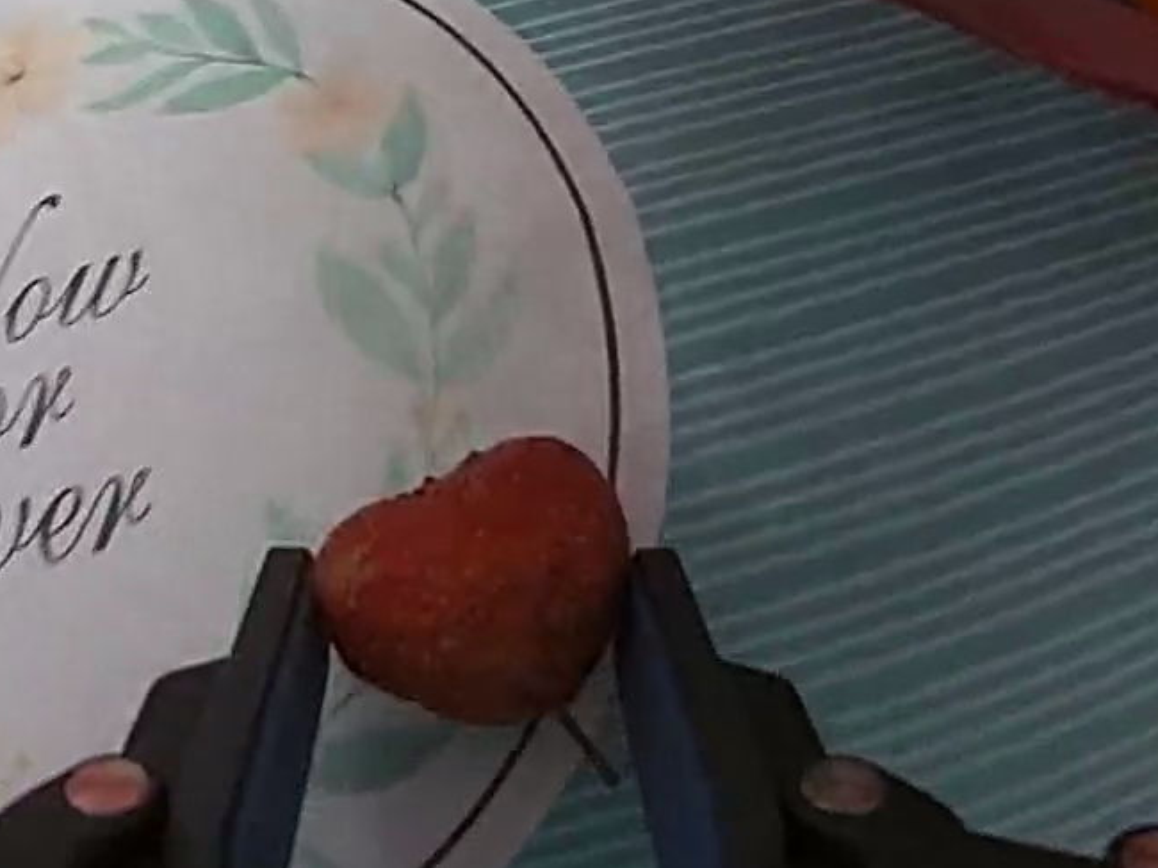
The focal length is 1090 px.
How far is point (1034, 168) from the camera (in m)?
0.15
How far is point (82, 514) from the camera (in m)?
0.15
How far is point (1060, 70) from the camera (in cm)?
8.1
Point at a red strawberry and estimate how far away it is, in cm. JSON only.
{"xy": [469, 592], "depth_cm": 10.5}
